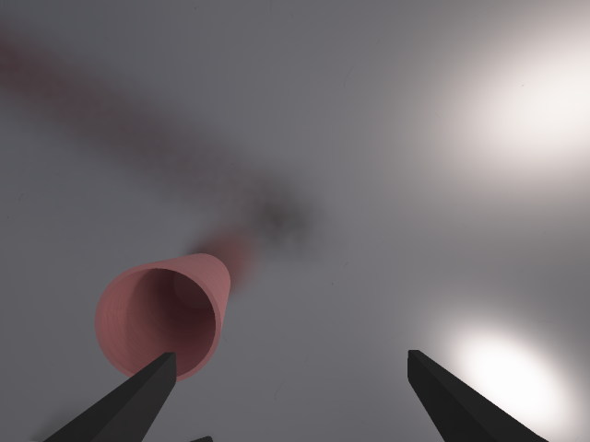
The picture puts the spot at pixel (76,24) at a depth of 25.0 centimetres.
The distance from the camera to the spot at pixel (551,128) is 26.6 centimetres.
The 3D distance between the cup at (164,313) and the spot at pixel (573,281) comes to 34.7 centimetres.
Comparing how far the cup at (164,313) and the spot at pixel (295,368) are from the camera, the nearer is the cup at (164,313).
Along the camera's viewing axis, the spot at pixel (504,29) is 25.9 centimetres out.
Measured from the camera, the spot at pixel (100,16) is 25.0 centimetres away.
